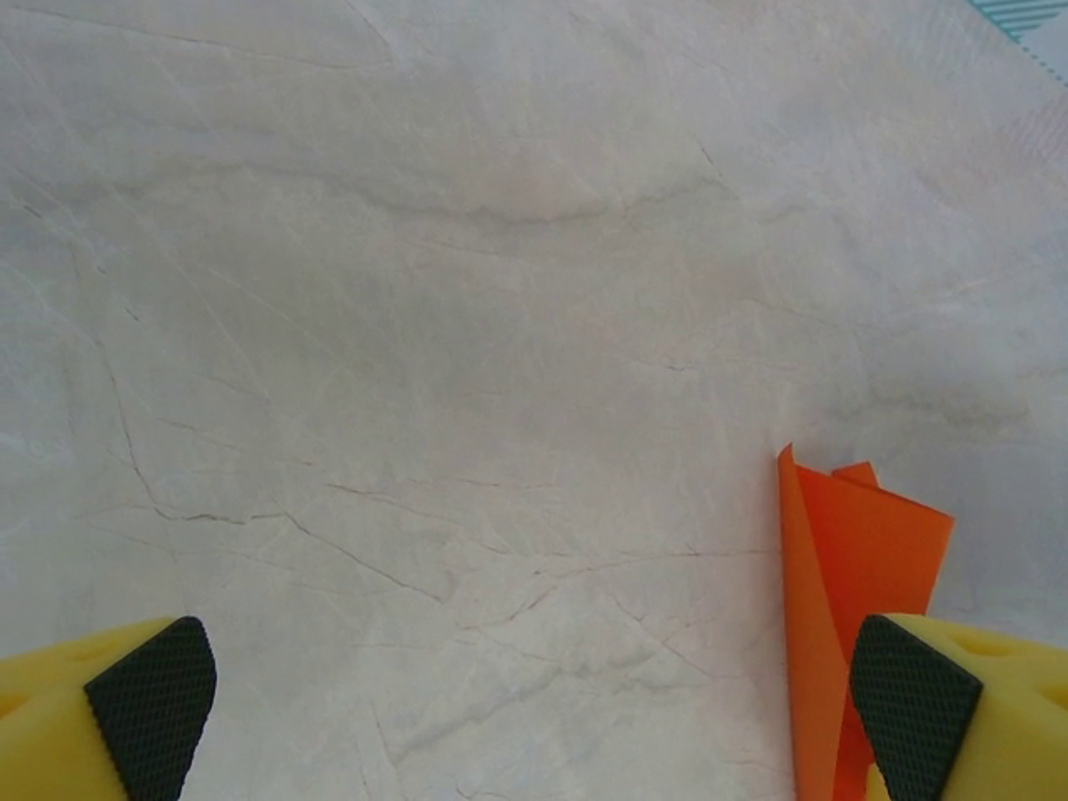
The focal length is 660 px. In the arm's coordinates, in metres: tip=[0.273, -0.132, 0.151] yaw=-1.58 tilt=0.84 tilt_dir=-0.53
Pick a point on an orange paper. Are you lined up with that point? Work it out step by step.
Orange paper: pixel (861, 546)
Where the gripper would land if lowered vertically: (323, 604)
Gap right in the picture ~ 0.222 m
Gap up in the picture ~ 0.019 m
Picture right, in the arm's axes = (cos(yaw), sin(yaw)) = (cos(-1.58), sin(-1.58)) = (-0.009, -1.000)
Picture up, in the arm's axes = (-sin(yaw), cos(yaw)) = (1.000, -0.009)
Move = gap right * picture right + gap up * picture up = 0.222 * (-0.009, -1.000) + 0.019 * (1.000, -0.009) = (0.017, -0.222) m
Target = tip + move = (0.273, -0.132) + (0.017, -0.222) = (0.290, -0.354) m
Distance to move = sqrt(0.017**2 + (-0.222)**2) = 0.223 m
Lined up (within 0.02 m)? 0.223 >= 0.02, so no
